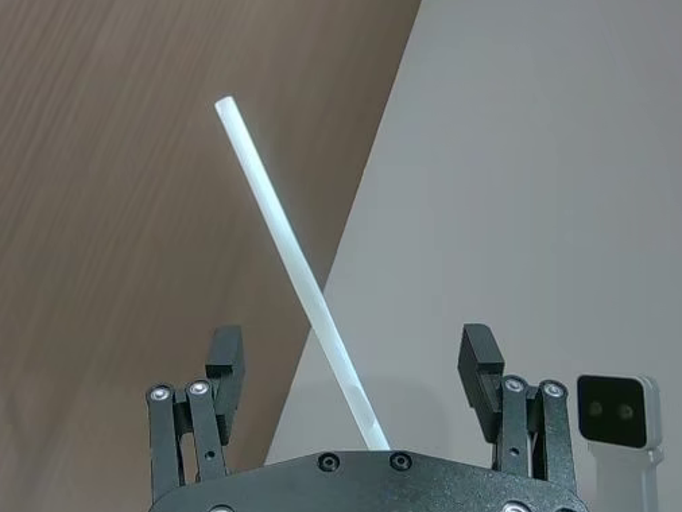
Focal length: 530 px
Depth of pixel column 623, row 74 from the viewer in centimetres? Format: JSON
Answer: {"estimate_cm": 53.9}
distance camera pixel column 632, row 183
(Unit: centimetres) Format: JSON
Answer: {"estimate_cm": 53.0}
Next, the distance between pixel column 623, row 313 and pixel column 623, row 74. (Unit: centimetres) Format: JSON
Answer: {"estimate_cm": 24.5}
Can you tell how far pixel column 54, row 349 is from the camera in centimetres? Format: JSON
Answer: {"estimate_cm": 39.0}
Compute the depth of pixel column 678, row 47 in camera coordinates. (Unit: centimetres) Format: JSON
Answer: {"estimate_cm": 50.9}
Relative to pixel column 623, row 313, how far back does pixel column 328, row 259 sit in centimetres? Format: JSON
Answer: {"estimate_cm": 19.0}
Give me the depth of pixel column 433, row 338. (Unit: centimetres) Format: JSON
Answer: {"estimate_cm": 62.6}
